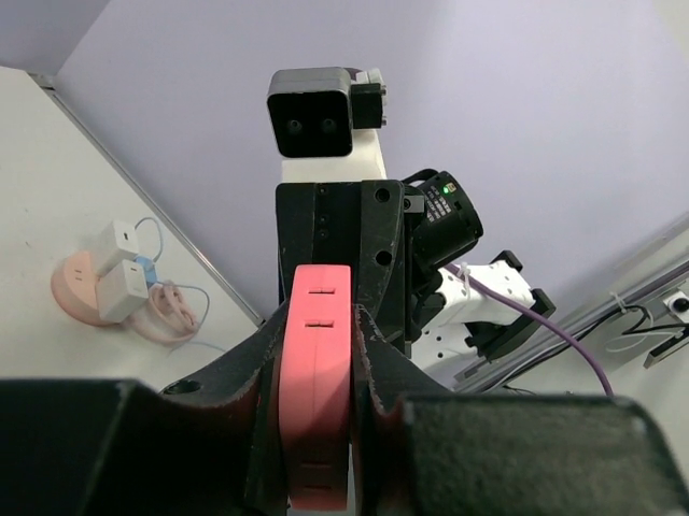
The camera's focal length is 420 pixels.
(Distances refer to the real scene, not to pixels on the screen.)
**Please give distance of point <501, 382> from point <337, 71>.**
The distance is about 717 millimeters.

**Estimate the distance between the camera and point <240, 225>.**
It's 845 millimeters away.

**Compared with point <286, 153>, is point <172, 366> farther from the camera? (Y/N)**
Y

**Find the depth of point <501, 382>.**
783 millimeters from the camera.

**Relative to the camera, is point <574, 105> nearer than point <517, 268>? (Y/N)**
N

